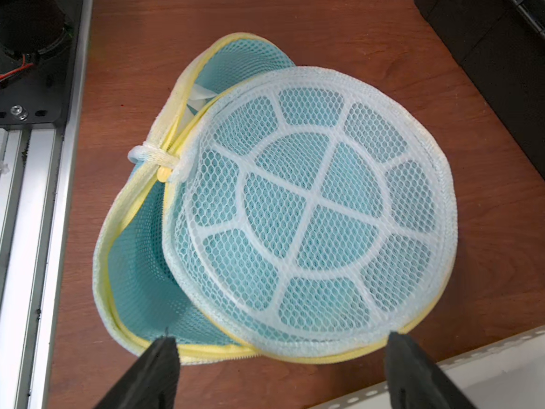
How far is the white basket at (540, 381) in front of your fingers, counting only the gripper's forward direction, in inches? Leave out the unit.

4.0

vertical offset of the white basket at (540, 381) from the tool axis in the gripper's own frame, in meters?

down 0.170

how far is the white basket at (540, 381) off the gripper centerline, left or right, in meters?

right 0.212

